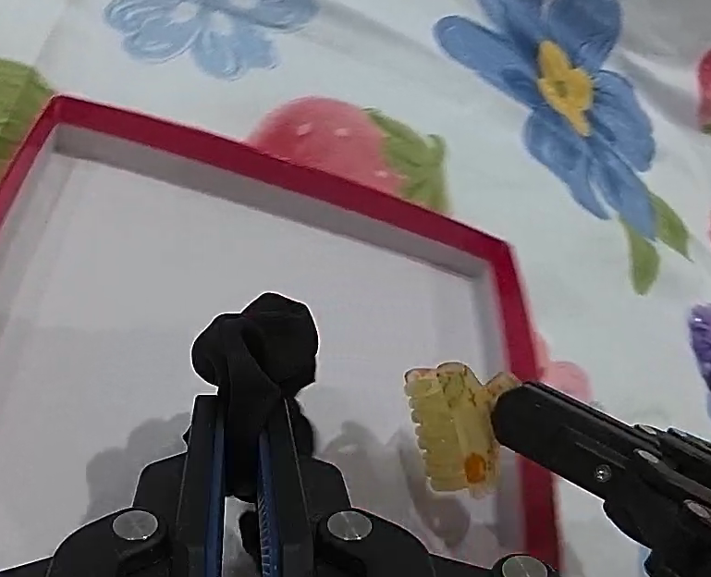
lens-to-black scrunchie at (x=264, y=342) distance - 12.2 cm
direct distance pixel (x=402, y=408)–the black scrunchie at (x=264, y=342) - 10.9 cm
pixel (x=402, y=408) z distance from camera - 21.8 cm
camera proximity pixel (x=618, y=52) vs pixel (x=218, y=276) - pixel (x=218, y=276)
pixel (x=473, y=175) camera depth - 30.7 cm
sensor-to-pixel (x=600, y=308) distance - 32.8 cm
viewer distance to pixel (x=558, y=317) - 29.9 cm
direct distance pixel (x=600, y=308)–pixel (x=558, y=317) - 4.9 cm
